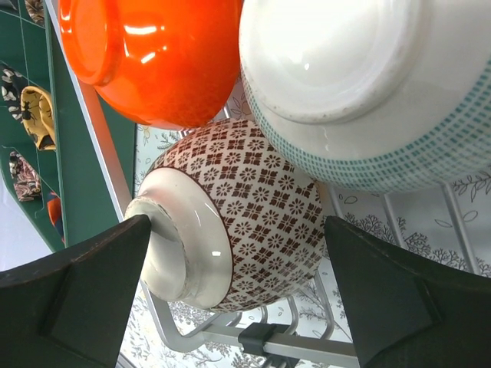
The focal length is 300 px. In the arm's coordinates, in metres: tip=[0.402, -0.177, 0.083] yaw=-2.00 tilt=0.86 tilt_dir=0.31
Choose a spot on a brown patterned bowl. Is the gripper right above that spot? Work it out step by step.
Brown patterned bowl: pixel (235, 215)
Going straight down, the gripper lands at: (236, 223)
Error right in the picture ≈ 0.014 m
Error up in the picture ≈ 0.013 m
Picture right, in the arm's axes = (cos(yaw), sin(yaw)) = (cos(-2.00), sin(-2.00)) = (-0.416, -0.909)
Picture up, in the arm's axes = (-sin(yaw), cos(yaw)) = (0.909, -0.416)
Move = error right × picture right + error up × picture up = 0.014 × (-0.416, -0.909) + 0.013 × (0.909, -0.416) = (0.006, -0.018) m
Target = tip + move = (0.402, -0.177) + (0.006, -0.018) = (0.408, -0.195) m
Distance to move = √(0.006² + (-0.018)²) = 0.019 m
Lined up (within 0.02 m)? 0.019 < 0.02, so yes
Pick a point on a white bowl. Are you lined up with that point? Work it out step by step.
White bowl: pixel (369, 91)
Going straight down, the gripper lands at: (236, 223)
Error right in the picture ≈ 0.065 m
Error up in the picture ≈ 0.060 m
Picture right, in the arm's axes = (cos(yaw), sin(yaw)) = (cos(-2.00), sin(-2.00)) = (-0.416, -0.909)
Picture up, in the arm's axes = (-sin(yaw), cos(yaw)) = (0.909, -0.416)
Move = error right × picture right + error up × picture up = 0.065 × (-0.416, -0.909) + 0.060 × (0.909, -0.416) = (0.028, -0.084) m
Target = tip + move = (0.402, -0.177) + (0.028, -0.084) = (0.430, -0.261) m
Distance to move = √(0.028² + (-0.084)²) = 0.089 m
Lined up (within 0.02 m)? 0.089 ≥ 0.02, so no
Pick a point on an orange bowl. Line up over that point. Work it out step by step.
Orange bowl: pixel (159, 57)
Going straight down, the gripper lands at: (236, 223)
Error right in the picture ≈ -0.035 m
Error up in the picture ≈ 0.077 m
Picture right, in the arm's axes = (cos(yaw), sin(yaw)) = (cos(-2.00), sin(-2.00)) = (-0.416, -0.909)
Picture up, in the arm's axes = (-sin(yaw), cos(yaw)) = (0.909, -0.416)
Move = error right × picture right + error up × picture up = -0.035 × (-0.416, -0.909) + 0.077 × (0.909, -0.416) = (0.085, 0.000) m
Target = tip + move = (0.402, -0.177) + (0.085, 0.000) = (0.487, -0.177) m
Distance to move = √(0.085² + 0.000²) = 0.085 m
Lined up to begin with (within 0.02 m)? 0.085 ≥ 0.02, so no
